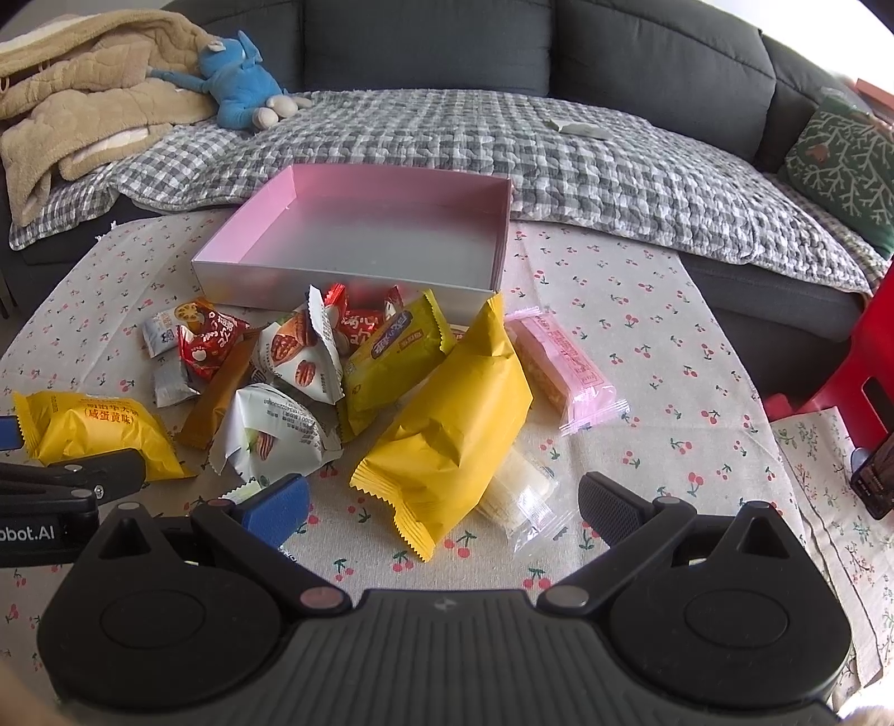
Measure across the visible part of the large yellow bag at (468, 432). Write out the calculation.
Real size ≈ 5.2 cm
Edge pixels: (417, 391), (503, 460)
Size in pixels = √((503 - 417)² + (460 - 391)²) = 110 px
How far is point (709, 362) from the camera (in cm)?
30.1
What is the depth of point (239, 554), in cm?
6.3
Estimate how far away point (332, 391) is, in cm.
21.2
